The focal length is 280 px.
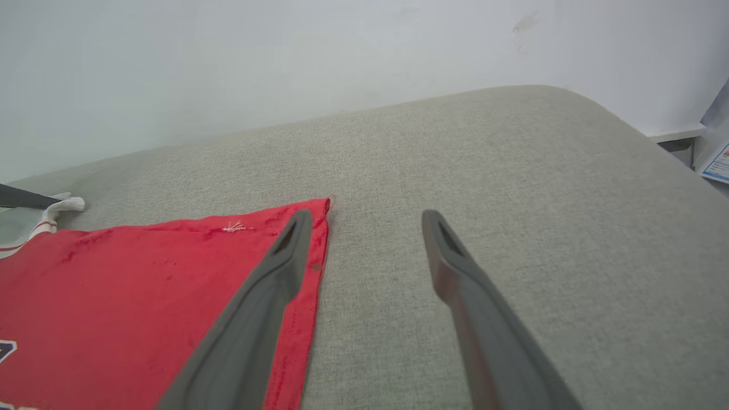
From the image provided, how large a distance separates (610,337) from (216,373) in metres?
0.188

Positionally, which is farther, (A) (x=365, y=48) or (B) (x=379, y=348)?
(A) (x=365, y=48)

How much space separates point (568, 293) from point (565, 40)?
54.1cm

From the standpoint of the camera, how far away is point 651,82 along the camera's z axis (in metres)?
0.545

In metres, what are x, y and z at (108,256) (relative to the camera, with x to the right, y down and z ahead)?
(-0.215, 0.048, 0.226)

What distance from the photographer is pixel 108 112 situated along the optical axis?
542 millimetres

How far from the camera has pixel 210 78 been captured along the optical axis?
0.509 m

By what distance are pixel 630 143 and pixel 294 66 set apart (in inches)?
19.32

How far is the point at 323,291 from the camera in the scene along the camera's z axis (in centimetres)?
18.0

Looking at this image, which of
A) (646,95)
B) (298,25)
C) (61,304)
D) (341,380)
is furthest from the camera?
(646,95)

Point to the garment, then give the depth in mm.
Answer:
(142, 285), 201 mm

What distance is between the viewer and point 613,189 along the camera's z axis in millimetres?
210

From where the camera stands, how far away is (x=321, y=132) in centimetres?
33.8

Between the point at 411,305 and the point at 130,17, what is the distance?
0.609m

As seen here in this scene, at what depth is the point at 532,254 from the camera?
0.180 m

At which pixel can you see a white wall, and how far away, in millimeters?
(285, 57), 492 millimeters

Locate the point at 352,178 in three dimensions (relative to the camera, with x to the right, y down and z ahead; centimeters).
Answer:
(-0.9, -2.0, 25.5)

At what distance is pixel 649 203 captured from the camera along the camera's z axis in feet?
0.647

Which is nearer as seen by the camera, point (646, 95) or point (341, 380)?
point (341, 380)
